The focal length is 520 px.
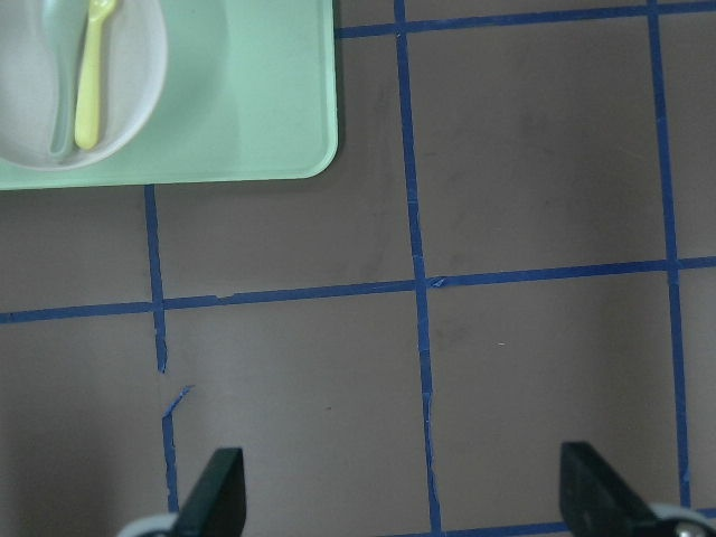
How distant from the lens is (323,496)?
487 mm

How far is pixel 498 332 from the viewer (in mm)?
487

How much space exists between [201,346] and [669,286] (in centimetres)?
44.3

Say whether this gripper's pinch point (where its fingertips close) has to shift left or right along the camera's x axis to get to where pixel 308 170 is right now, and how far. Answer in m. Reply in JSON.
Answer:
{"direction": "left", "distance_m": 0.060}

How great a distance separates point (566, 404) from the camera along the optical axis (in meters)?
0.489

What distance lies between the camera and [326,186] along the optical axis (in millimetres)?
483

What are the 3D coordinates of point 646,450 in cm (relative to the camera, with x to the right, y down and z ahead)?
(27.2, 17.1, 49.1)

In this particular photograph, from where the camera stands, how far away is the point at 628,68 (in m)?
0.484

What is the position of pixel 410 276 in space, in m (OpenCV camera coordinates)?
(0.047, 0.006, 0.485)

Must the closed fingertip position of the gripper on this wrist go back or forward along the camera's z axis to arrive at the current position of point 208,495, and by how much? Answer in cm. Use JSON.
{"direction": "back", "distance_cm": 4.1}

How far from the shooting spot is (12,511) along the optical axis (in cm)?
48.3

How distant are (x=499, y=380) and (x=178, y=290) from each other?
1.022 feet

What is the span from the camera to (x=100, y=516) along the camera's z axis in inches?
19.06

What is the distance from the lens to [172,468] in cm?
48.4

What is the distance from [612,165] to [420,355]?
0.832ft

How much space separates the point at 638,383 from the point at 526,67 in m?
0.315

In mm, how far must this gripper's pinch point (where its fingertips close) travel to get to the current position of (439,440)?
349

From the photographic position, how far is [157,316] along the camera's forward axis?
1.582 feet

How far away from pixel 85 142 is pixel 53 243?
100mm

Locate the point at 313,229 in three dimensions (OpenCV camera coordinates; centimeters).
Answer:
(-4.3, -3.8, 48.3)

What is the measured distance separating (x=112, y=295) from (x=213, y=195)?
13.2 cm

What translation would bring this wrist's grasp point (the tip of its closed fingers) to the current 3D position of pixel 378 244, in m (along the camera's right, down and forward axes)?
(0.006, -0.082, 0.324)
